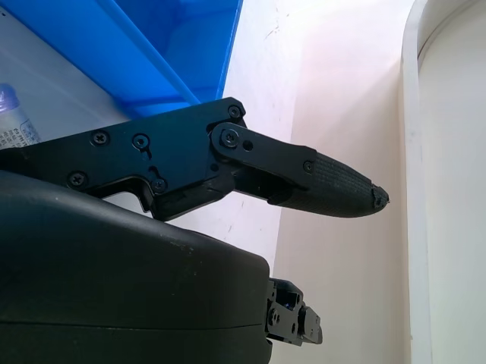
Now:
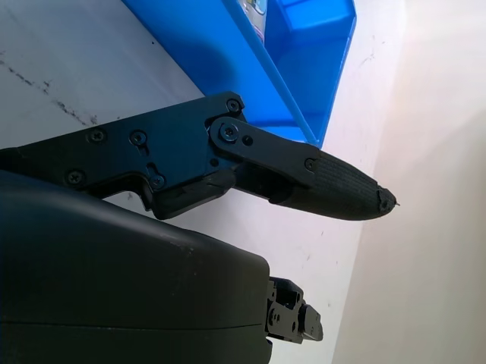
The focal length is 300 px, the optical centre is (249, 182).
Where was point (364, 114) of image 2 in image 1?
[274, 86]
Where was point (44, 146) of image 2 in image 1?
on the gripper
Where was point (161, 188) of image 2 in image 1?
on the gripper
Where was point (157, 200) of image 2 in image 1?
on the gripper
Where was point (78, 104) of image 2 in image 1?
out of view
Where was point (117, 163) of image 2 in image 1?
on the gripper
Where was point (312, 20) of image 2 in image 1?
out of view
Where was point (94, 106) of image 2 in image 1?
out of view
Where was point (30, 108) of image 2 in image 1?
out of view
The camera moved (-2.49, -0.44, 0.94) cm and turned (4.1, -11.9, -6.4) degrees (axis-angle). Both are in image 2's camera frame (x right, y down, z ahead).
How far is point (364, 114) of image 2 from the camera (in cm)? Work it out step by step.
Match in image 1: (274, 86)
Lens distortion: small
Without the rotation = (274, 86) rotated by (-4.1, 11.9, 6.4) degrees = (347, 113)
Shift in x = 347 - 364 = -17 px
Pixels from centre = 347 - 249 = 98 px
Depth = (focal length * move right - pixels from centre * move ahead) / shift = (300 * (-2.49) - 98 * 0.94) / (-17) = (-747 - 92.12) / (-17) = -839.12 / (-17) = 49.4 cm
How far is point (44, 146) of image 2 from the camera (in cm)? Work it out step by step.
Match in image 1: it moves with the camera, so can't triangulate
Estimated depth: about 6.6 cm
